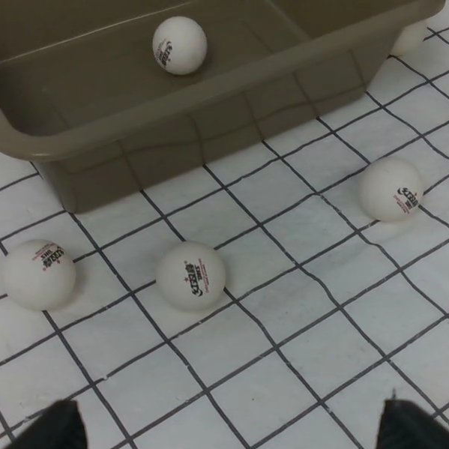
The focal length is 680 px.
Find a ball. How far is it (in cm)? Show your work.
Location: (39, 270)
Endpoints: (2, 275), (76, 275)
Apparent size = 76 - 2 = 74 px
Actual size ≈ 4.0 cm
Distance = focal length × actual size / apparent size = 680 × 4.0 / 74 = 36.8 cm
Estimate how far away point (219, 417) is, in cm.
35.9
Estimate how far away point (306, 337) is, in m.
0.389
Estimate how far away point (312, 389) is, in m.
0.370
